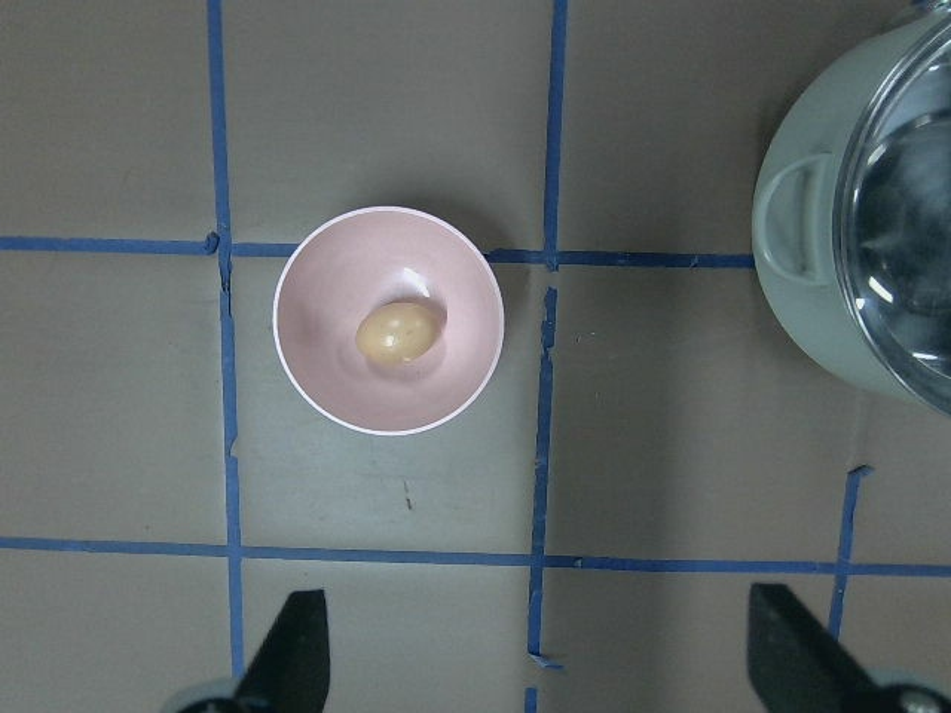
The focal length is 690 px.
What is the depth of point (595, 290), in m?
0.502
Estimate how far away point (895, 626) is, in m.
0.545
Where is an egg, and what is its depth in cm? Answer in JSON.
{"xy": [400, 333], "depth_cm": 47.0}
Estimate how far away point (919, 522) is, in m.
0.529
